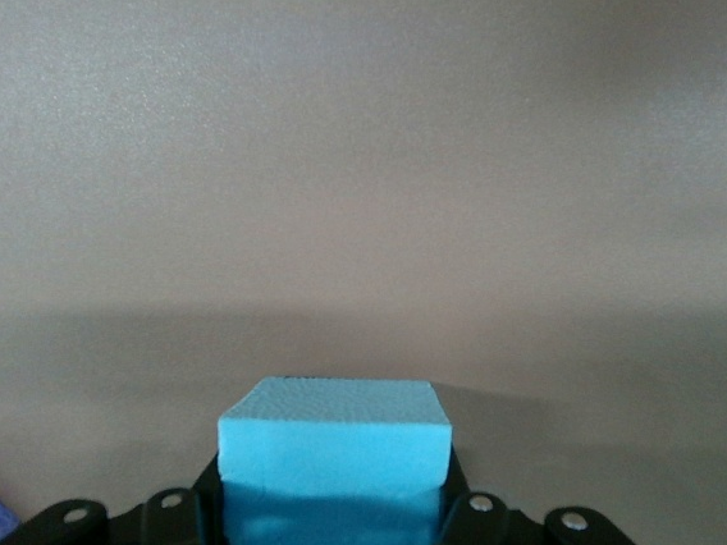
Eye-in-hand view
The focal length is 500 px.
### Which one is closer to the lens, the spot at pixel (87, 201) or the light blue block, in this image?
light blue block

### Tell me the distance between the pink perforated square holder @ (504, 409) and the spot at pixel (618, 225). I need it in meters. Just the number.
Not visible

